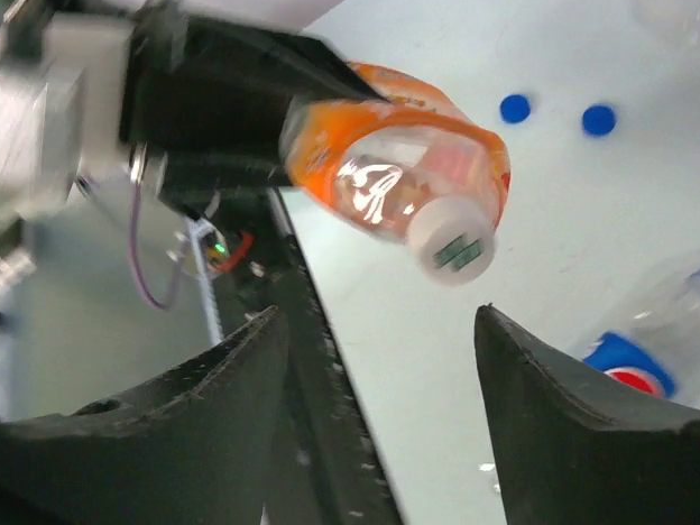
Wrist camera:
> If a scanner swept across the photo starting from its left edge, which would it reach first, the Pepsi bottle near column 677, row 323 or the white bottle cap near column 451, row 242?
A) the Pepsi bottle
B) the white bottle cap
B)
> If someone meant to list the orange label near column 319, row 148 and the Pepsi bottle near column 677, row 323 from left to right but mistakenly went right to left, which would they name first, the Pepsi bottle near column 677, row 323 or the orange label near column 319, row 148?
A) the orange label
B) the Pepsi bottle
B)
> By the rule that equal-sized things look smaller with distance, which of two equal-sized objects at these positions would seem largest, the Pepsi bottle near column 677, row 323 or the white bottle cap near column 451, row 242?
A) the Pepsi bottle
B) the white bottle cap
B)
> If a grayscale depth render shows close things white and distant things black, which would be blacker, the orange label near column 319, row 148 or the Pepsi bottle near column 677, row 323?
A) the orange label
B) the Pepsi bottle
B)
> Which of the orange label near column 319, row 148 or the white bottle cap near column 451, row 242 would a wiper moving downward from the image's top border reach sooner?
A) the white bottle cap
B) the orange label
B)
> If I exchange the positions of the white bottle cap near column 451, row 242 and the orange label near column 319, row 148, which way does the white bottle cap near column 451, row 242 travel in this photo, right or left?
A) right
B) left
B)
